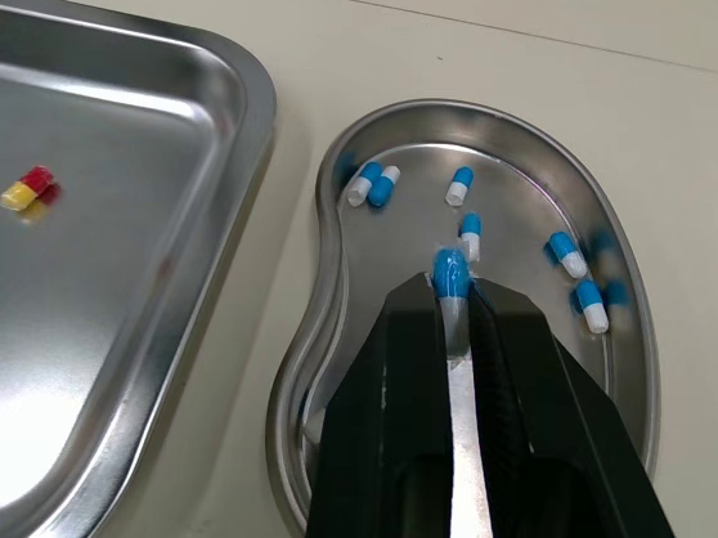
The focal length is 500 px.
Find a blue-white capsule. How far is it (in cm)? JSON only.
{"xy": [561, 245], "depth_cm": 20.3}
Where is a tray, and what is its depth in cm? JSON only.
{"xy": [147, 113], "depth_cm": 22.4}
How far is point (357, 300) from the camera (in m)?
0.176
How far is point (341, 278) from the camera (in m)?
0.169
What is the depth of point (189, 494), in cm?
14.3
